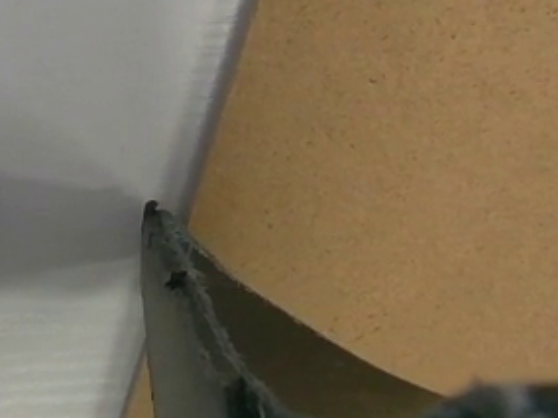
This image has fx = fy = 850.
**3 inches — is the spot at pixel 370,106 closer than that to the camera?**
No.

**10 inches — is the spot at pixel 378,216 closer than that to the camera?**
Yes.

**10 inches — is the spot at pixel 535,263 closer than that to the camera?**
Yes.

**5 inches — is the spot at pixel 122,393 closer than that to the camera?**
No.

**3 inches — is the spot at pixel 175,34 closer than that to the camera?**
No.

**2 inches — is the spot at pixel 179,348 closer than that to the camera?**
No.

